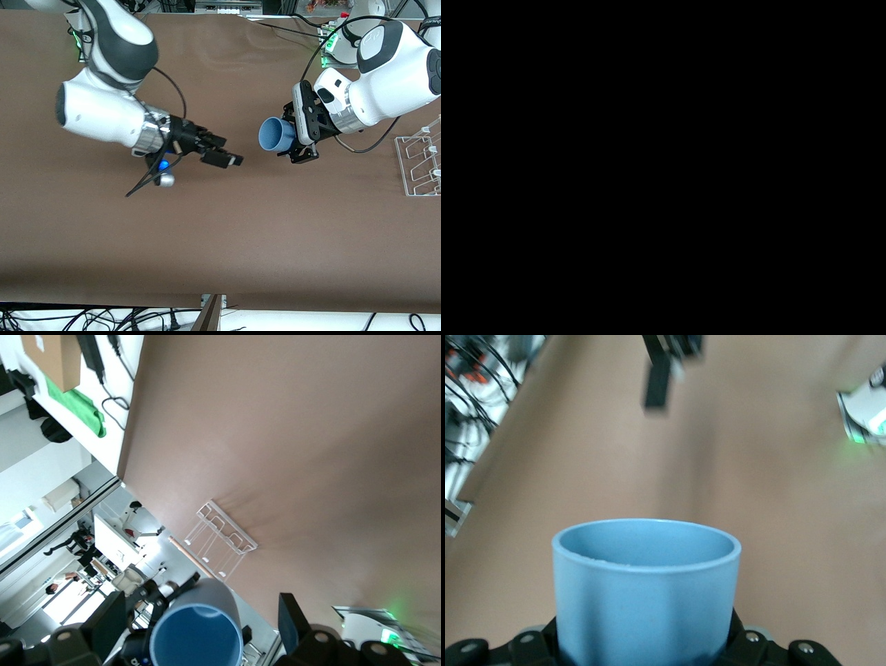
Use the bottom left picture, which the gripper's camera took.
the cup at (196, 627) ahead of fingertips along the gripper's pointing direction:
8.9 cm.
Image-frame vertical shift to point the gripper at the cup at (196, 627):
Down.
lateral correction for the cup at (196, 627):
1.3 cm left.
